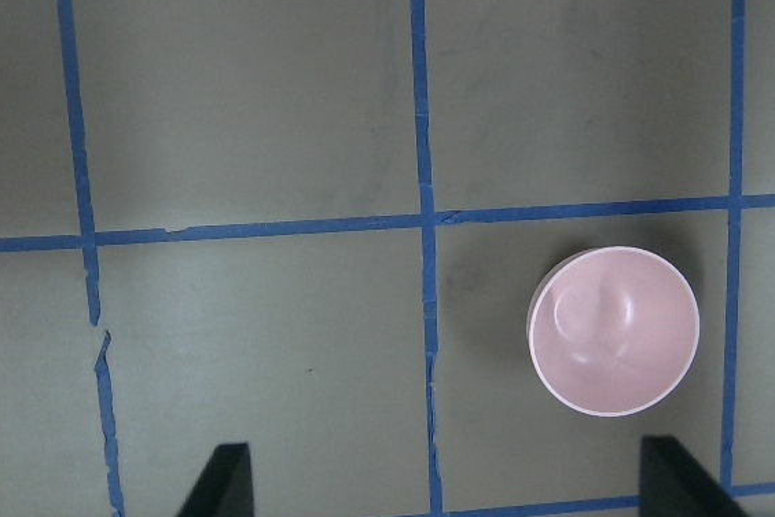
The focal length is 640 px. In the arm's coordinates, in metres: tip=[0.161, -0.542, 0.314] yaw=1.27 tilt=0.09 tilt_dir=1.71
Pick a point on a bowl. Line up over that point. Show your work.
Bowl: at (613, 312)
Going straight down, the gripper lands at: (382, 275)
Offset right in the image ≈ 0.173 m
Offset up in the image ≈ -0.033 m
Image right, in the arm's axes = (cos(yaw), sin(yaw)) = (cos(1.27), sin(1.27)) = (0.296, 0.955)
Image up, in the arm's axes = (-sin(yaw), cos(yaw)) = (-0.955, 0.296)
Move = offset right * image right + offset up * image up = 0.173 * (0.296, 0.955) + (-0.033) * (-0.955, 0.296) = (0.083, 0.155) m
Target = tip + move = (0.161, -0.542) + (0.083, 0.155) = (0.244, -0.387) m
Distance to move = sqrt(0.083^2 + 0.155^2) = 0.176 m
Already lined up (within 0.02 m)? 0.176 >= 0.02, so no
